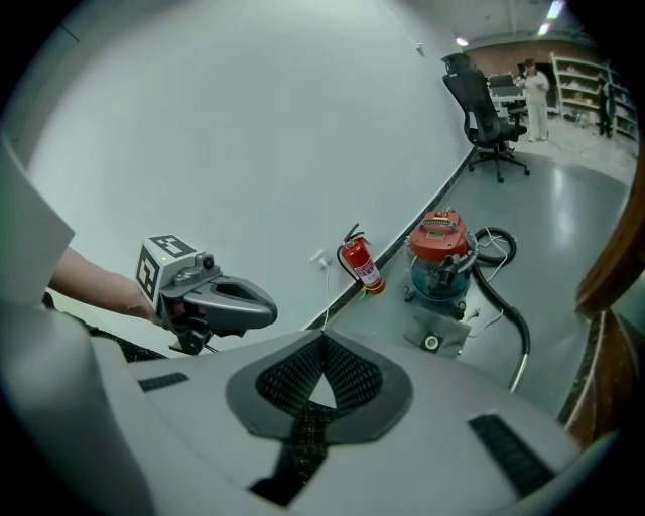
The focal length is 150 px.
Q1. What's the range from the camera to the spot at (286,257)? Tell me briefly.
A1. It's about 29.2 inches away.

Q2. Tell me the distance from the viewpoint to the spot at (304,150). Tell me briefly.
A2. Looks like 23.4 inches.

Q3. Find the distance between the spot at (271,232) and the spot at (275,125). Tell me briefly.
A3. approx 18.4 inches

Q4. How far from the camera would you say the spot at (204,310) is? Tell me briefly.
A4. Close to 5.2 inches.

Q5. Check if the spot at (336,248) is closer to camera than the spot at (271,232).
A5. no

